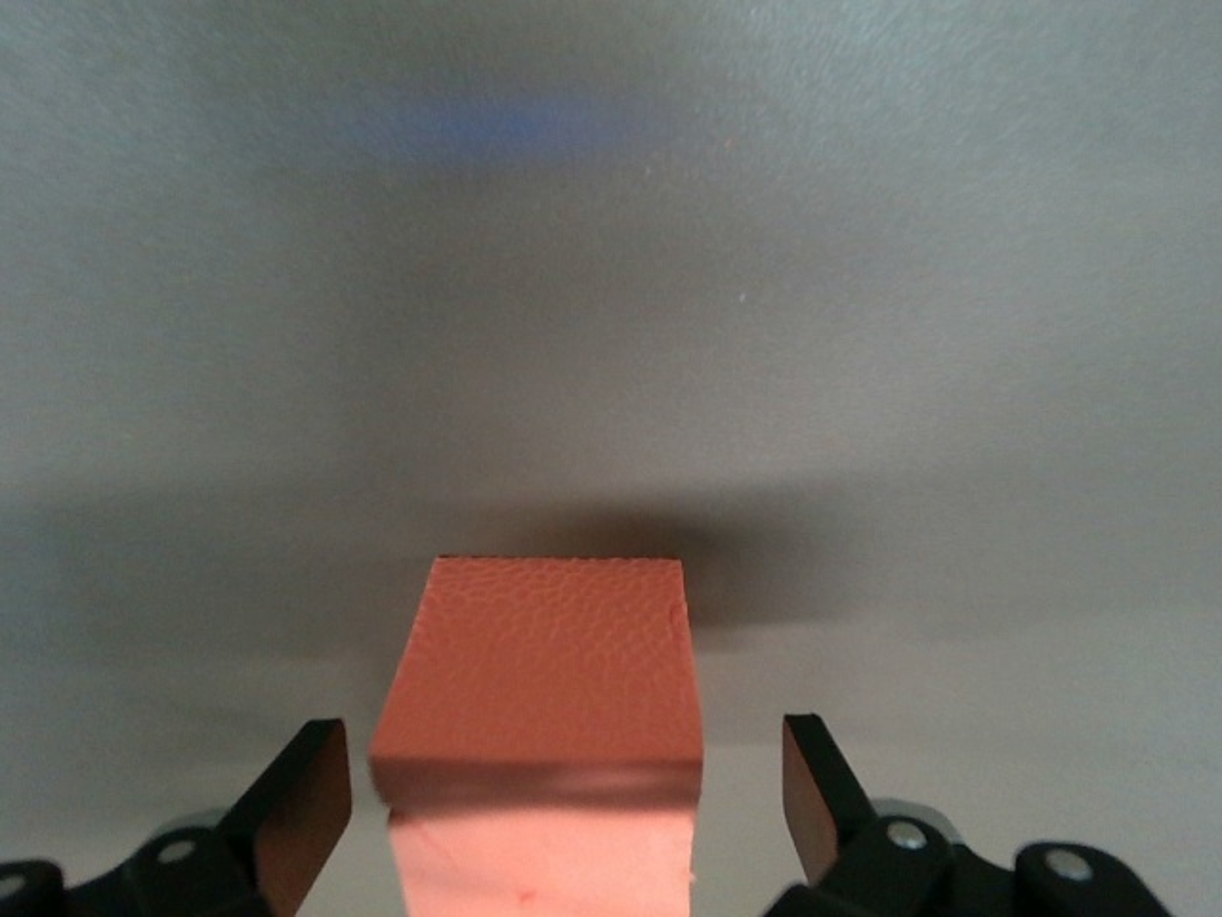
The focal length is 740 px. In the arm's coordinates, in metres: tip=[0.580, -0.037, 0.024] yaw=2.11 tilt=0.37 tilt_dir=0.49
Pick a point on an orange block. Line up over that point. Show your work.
Orange block: at (537, 711)
Going straight down, the gripper lands at: (567, 730)
Offset right in the picture ≈ -0.003 m
Offset up in the picture ≈ 0.028 m
Picture right, in the arm's axes = (cos(yaw), sin(yaw)) = (cos(2.11), sin(2.11)) = (-0.513, 0.858)
Picture up, in the arm's axes = (-sin(yaw), cos(yaw)) = (-0.858, -0.513)
Move = offset right × picture right + offset up × picture up = -0.003 × (-0.513, 0.858) + 0.028 × (-0.858, -0.513) = (-0.022, -0.017) m
New position = tip + move = (0.580, -0.037) + (-0.022, -0.017) = (0.558, -0.054) m
Distance to move = √((-0.022)² + (-0.017)²) = 0.028 m
Lined up before the move (within 0.02 m)? 0.028 ≥ 0.02, so no
